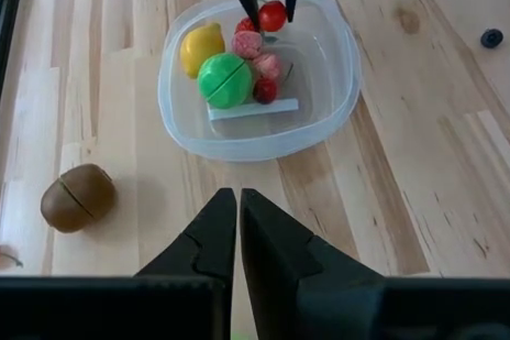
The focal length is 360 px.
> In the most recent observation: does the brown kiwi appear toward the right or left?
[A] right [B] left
B
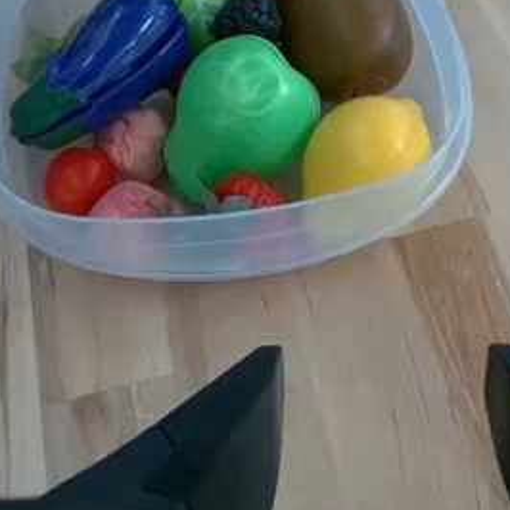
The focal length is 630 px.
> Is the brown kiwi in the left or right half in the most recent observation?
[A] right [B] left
A
